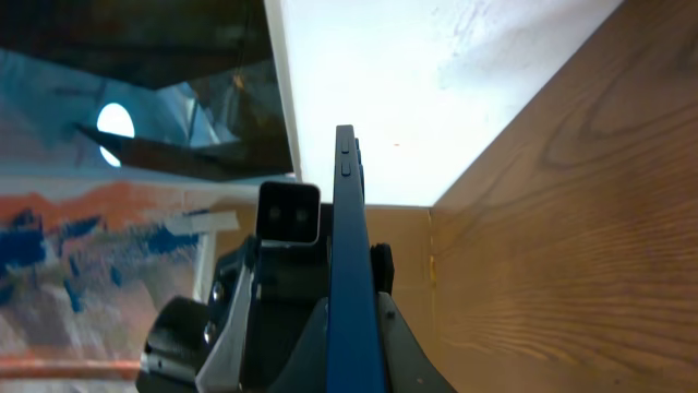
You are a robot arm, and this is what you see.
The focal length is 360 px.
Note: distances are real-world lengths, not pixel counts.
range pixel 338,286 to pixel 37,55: 68.8 centimetres
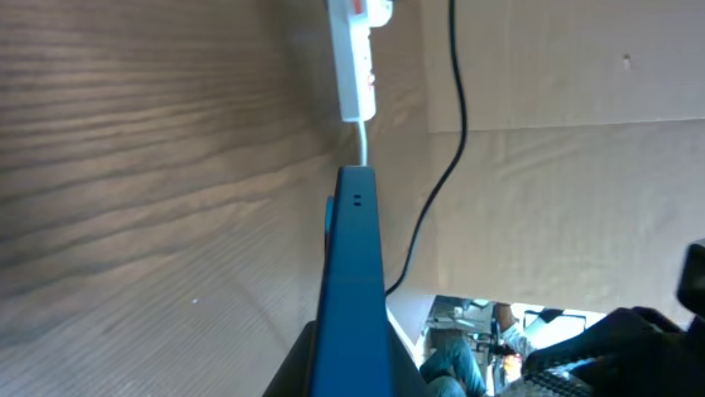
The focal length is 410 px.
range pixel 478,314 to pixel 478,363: 59.4 centimetres
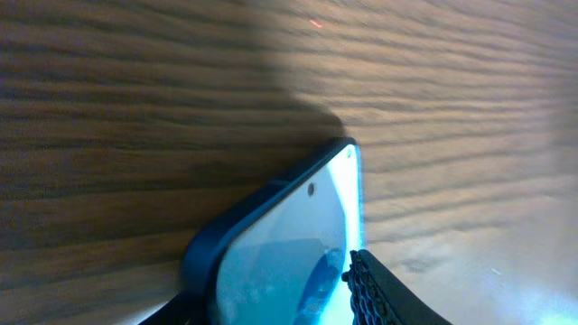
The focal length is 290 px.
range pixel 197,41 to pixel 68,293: 7.0 centimetres
